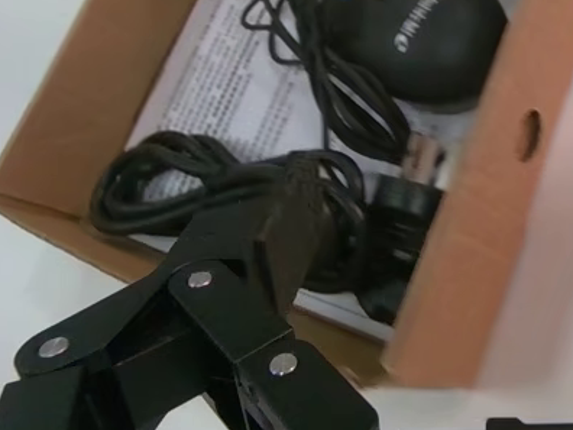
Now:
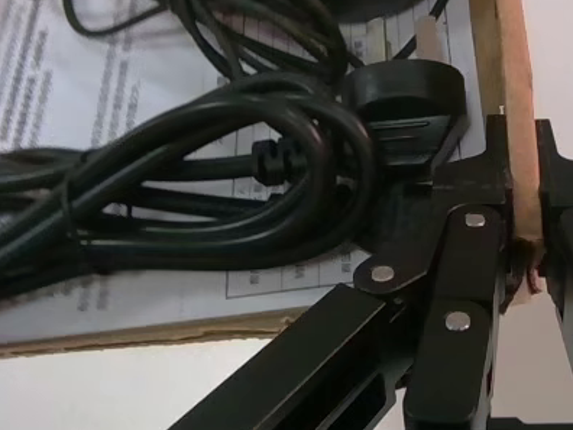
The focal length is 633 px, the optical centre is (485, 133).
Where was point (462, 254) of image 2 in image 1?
on the gripper
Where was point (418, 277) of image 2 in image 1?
on the gripper
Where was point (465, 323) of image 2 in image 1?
on the gripper
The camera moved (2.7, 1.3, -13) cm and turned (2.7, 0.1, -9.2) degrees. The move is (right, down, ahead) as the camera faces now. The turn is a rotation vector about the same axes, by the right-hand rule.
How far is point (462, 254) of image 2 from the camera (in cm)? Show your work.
In image 1: it moves with the camera, so can't triangulate
Estimated depth ≈ 10.4 cm
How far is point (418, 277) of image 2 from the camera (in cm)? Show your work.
In image 1: it moves with the camera, so can't triangulate
Estimated depth ≈ 10.0 cm
